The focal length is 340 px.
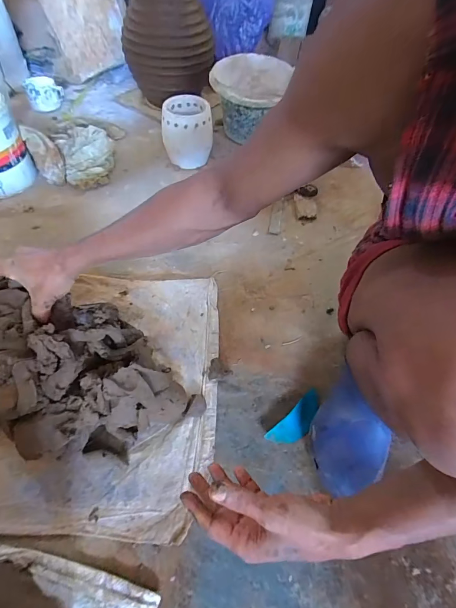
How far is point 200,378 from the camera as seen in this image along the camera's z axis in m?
0.594

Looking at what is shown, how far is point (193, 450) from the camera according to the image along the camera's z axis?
52.7 cm

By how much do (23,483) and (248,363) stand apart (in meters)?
0.393

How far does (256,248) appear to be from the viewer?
2.533ft

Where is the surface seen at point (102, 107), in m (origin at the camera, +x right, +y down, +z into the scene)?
(-0.430, -0.672, 1.151)

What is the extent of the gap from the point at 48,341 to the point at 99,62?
3.866ft

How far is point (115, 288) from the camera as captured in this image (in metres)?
0.698

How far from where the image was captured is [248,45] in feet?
3.897

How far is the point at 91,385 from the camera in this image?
1.557 ft

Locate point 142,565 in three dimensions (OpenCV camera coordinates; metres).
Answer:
(-0.112, 0.345, 0.443)

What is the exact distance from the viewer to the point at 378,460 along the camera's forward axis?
1.554 feet

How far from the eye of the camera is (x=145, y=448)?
0.525 metres

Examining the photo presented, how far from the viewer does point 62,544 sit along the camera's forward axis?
1.488 feet

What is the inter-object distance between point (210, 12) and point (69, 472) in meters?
1.339

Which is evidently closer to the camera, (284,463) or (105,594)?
(105,594)

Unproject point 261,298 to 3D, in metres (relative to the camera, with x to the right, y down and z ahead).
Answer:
(0.071, -0.010, 0.705)

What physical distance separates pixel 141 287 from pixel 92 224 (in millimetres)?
250

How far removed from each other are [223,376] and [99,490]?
25.2cm

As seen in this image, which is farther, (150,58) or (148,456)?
(150,58)

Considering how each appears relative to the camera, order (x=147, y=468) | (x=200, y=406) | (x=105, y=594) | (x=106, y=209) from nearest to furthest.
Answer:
(x=105, y=594), (x=147, y=468), (x=200, y=406), (x=106, y=209)

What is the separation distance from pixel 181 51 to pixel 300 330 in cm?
89.4

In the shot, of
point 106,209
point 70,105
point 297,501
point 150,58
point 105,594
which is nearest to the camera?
point 297,501

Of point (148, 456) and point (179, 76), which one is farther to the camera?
point (179, 76)
